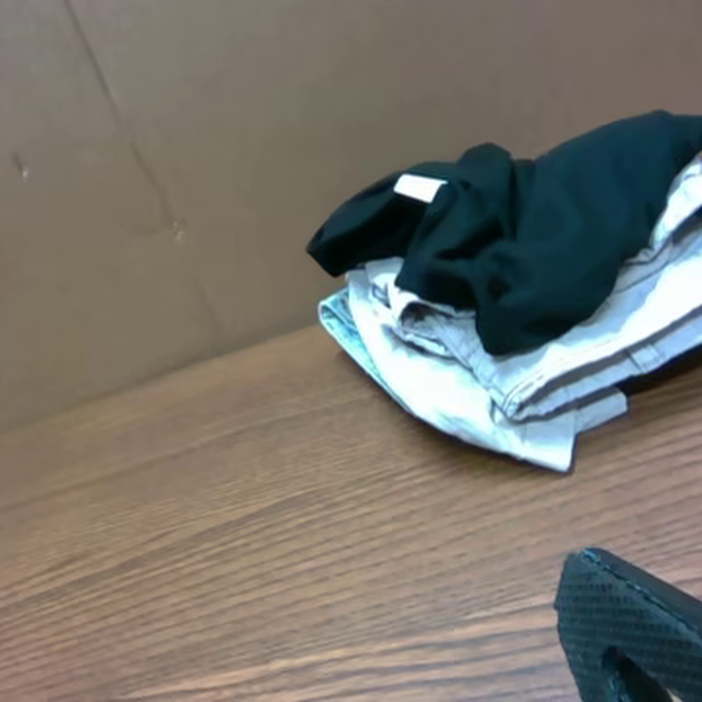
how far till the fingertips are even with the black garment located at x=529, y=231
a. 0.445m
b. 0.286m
b. 0.286m
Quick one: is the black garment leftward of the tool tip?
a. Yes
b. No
b. No
